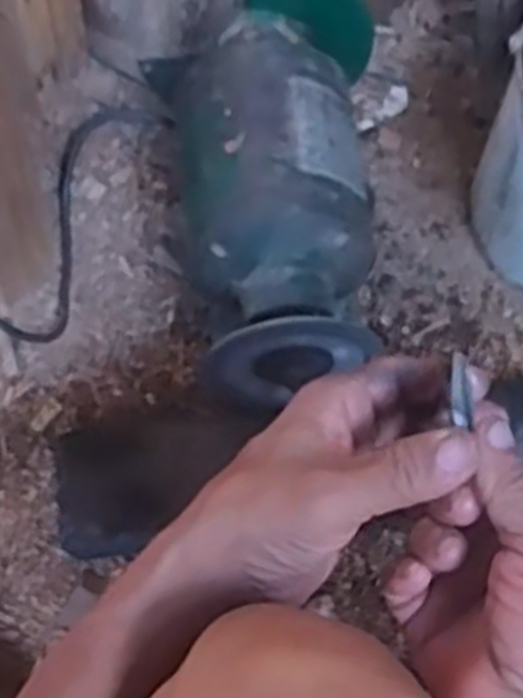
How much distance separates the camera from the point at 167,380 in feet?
2.620

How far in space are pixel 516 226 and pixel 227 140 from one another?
0.899 feet

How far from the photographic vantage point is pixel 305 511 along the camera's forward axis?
0.373 metres

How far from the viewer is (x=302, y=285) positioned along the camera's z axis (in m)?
0.674

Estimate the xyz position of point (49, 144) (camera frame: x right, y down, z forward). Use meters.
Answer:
(-0.176, -0.166, 0.908)

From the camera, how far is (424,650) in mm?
399

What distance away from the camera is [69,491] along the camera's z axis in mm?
749

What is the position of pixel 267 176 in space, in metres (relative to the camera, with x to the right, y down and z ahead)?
(0.006, -0.106, 0.665)

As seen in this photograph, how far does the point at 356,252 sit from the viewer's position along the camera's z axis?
680mm

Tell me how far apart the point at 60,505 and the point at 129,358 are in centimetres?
13.4

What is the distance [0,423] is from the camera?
31.36 inches

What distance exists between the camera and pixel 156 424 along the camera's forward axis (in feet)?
2.555

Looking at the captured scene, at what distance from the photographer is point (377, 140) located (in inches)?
35.25

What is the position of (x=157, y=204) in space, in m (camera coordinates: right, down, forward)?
(-0.083, -0.113, 0.863)
